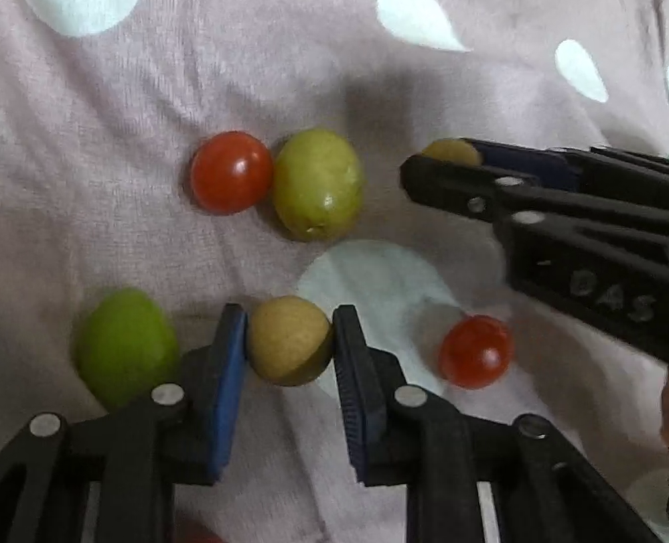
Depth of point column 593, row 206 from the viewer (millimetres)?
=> 90 mm
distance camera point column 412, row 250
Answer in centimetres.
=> 17.4 cm
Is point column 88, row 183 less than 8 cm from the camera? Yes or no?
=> no
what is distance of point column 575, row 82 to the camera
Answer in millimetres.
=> 294 mm
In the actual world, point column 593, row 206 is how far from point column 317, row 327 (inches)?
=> 3.2 in
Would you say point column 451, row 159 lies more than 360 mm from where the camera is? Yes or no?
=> no
